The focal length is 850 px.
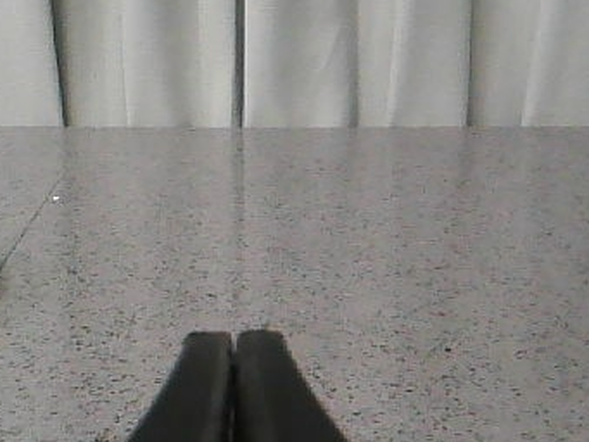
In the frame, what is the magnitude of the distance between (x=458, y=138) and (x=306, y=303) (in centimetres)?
35.3

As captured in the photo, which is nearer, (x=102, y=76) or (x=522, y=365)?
(x=522, y=365)

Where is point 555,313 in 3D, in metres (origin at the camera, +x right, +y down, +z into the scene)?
(0.127, 0.045, 0.434)

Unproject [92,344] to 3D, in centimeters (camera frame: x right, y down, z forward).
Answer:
(-9.2, 5.6, 38.6)

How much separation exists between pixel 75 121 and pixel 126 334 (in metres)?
0.420

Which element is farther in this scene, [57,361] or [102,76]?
[102,76]

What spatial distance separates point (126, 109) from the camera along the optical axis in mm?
773

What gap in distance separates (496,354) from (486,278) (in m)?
0.085

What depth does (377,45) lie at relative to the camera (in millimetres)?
773

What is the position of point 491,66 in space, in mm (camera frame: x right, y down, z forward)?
(177, -141, 785)

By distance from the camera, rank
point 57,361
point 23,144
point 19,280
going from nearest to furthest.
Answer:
point 57,361 → point 19,280 → point 23,144

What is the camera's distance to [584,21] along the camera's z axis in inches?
30.32

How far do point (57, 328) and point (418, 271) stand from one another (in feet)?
0.637

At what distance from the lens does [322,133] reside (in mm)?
753

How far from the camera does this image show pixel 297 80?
772 mm

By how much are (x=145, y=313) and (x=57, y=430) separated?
10.0cm

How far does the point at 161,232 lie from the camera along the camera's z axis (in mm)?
522

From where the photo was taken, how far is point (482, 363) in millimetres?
382

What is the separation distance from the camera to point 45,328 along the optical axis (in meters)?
0.400

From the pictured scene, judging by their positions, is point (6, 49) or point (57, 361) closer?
point (57, 361)

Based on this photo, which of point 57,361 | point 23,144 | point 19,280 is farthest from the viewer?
point 23,144

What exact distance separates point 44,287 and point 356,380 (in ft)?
0.591

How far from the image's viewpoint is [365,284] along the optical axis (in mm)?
456
